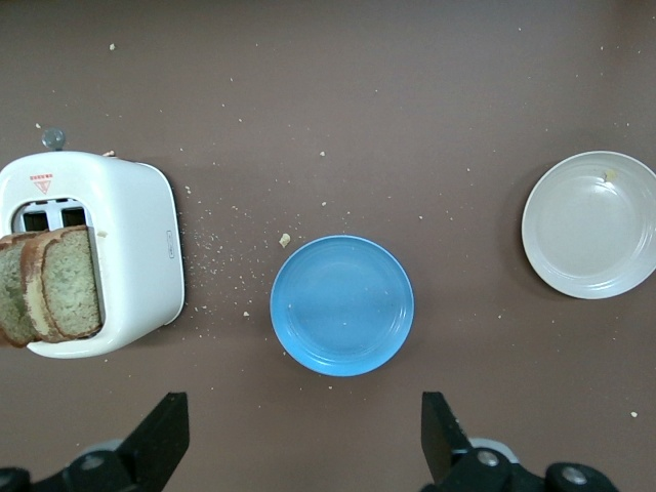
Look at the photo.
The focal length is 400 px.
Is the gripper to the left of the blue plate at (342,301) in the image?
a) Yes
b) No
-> a
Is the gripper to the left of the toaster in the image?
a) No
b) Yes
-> a
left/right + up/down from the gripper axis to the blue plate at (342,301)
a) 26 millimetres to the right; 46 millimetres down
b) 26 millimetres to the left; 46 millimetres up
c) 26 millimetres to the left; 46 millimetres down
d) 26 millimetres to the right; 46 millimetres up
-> a
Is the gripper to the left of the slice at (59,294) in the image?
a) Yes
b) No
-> b
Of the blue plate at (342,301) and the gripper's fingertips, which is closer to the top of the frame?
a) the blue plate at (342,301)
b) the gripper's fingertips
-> a
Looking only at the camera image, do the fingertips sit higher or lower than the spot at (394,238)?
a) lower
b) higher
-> a
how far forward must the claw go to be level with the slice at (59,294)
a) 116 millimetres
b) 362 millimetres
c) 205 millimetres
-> c
